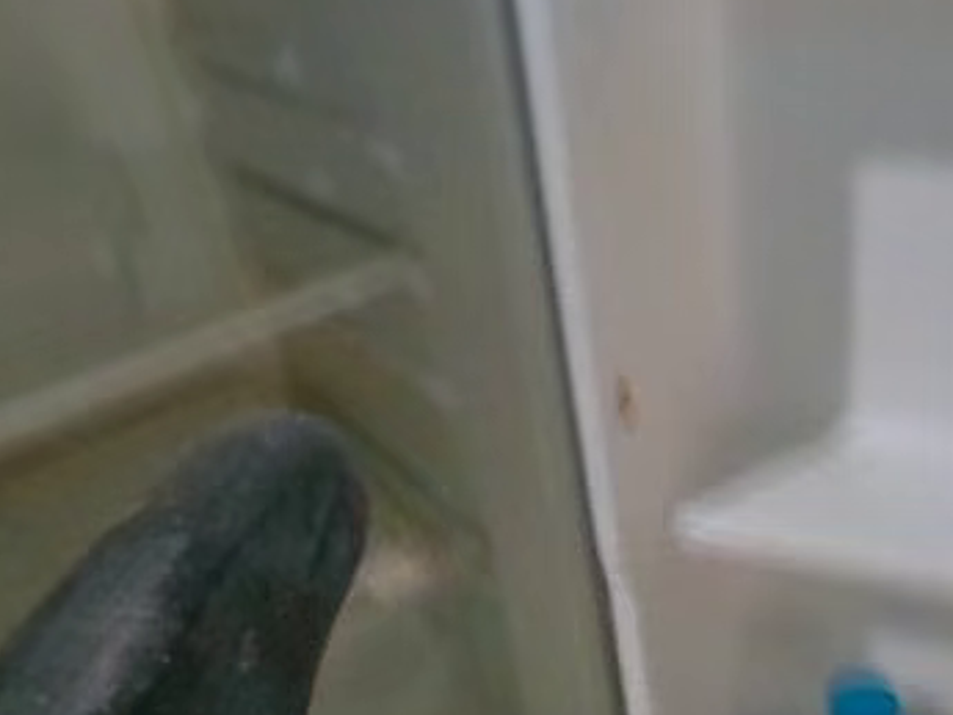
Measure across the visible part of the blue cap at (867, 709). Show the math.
True size ≈ 2.8 cm
Opposite edges: (830, 709), (899, 709)
Apparent size = 899 - 830 = 69 px
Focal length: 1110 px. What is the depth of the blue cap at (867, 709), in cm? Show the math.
Distance = focal length × true size / apparent size = 1110 × 2.8 / 69 = 45.0 cm
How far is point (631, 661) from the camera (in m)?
0.422
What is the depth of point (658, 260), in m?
0.348
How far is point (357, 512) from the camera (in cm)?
10.0
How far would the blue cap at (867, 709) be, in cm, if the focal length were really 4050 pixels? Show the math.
Distance = focal length × true size / apparent size = 4050 × 2.8 / 69 = 164.3 cm
